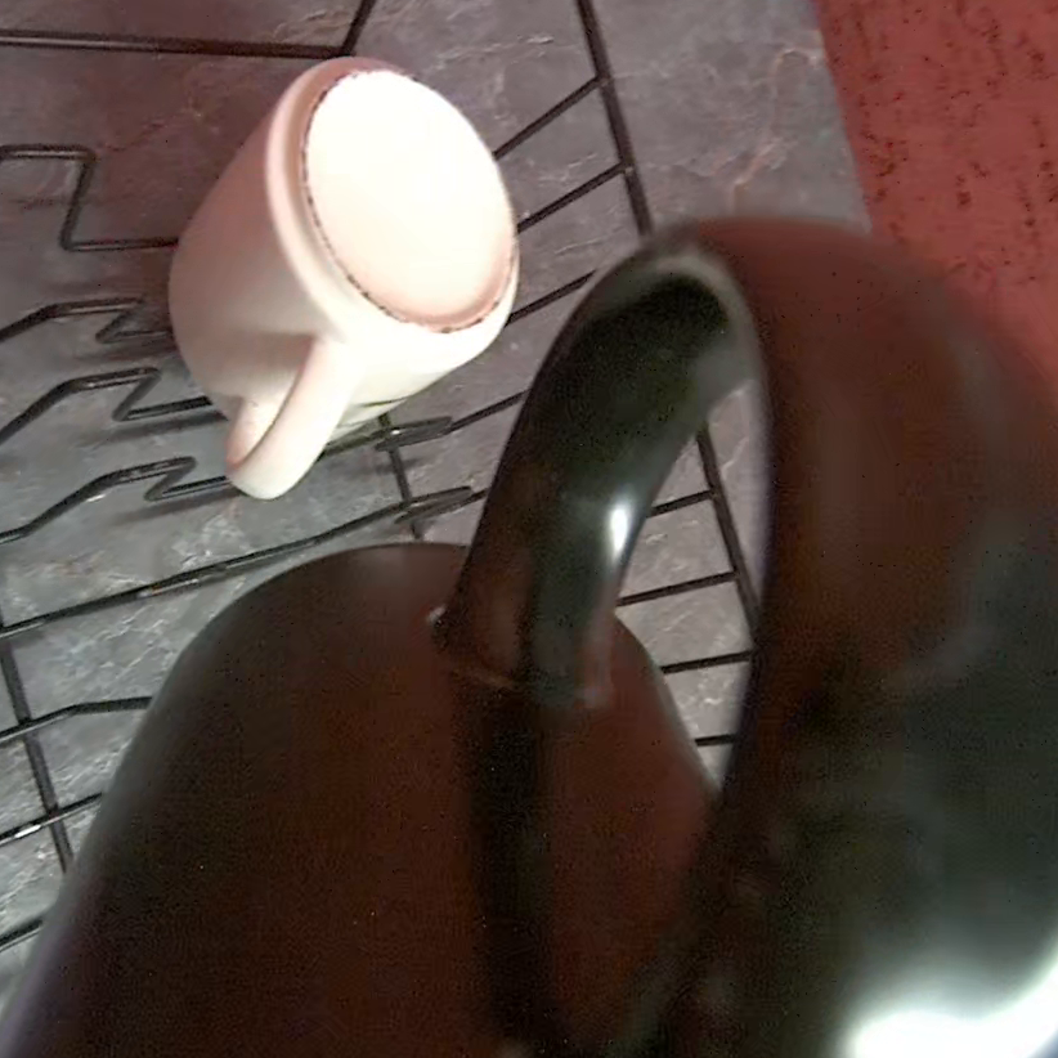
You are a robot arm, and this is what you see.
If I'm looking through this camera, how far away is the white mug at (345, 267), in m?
It's 0.219m away.
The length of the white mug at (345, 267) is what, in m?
Estimated 0.104m.
